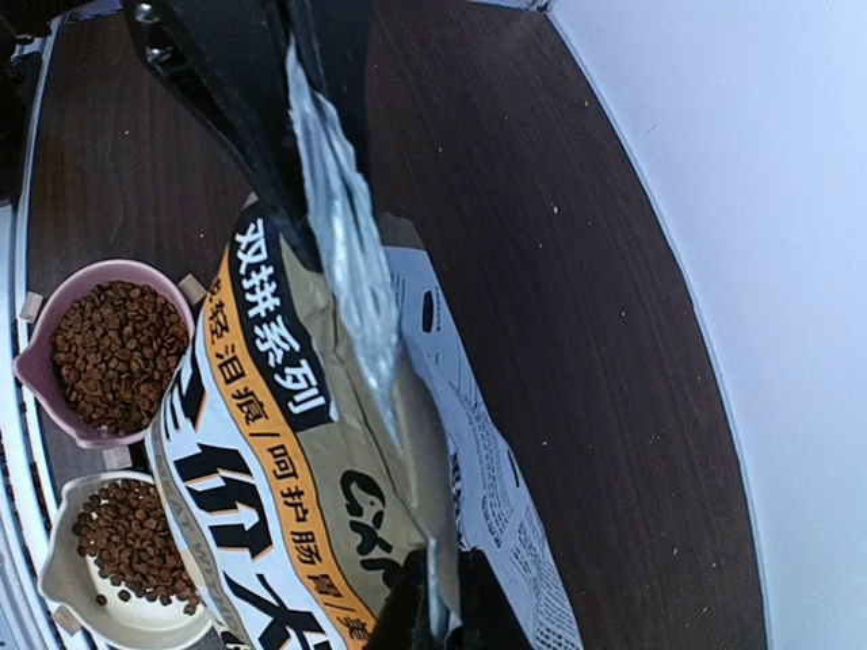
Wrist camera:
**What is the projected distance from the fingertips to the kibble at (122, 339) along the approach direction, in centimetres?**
~17 cm

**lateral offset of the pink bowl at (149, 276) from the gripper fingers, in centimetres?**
left by 20 cm

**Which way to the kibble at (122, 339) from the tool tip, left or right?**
left

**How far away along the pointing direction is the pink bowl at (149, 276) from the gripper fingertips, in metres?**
~0.20 m

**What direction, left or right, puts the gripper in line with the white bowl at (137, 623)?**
left

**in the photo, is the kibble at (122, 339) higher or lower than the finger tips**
higher

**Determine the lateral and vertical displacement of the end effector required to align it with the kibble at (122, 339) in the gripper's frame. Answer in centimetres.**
left by 22 cm, down by 3 cm

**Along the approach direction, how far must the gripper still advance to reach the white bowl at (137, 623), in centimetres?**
~6 cm

